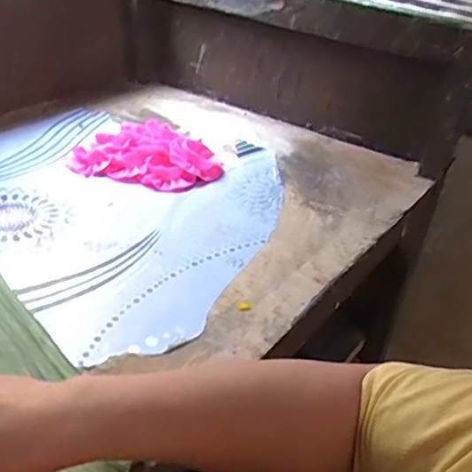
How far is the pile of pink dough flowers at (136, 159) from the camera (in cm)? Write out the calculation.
Endpoints: (75, 147), (221, 176)
Actual size ≈ 18.3 cm
Size in the image = √((221 - 75)² + (176 - 147)²) = 149 px
Focal length ≈ 570 px
Depth = focal length × actual size / size in the image = 570 × 18.3 / 149 = 70.0 cm
